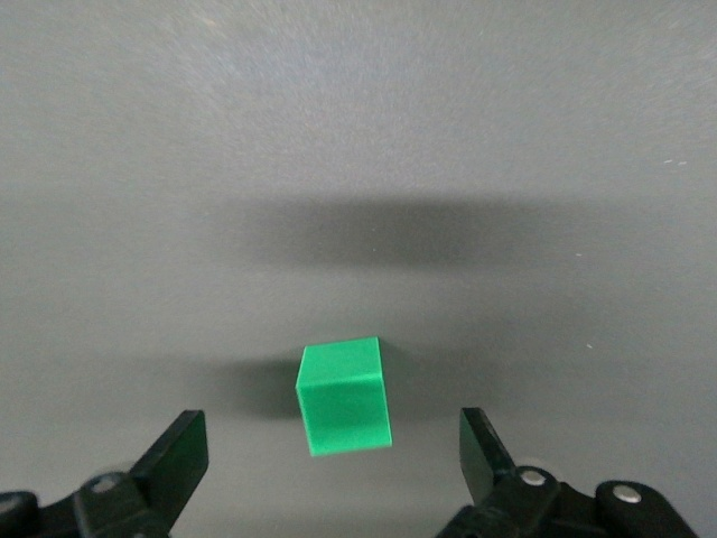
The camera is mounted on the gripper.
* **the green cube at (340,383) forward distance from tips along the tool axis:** 1.0 cm
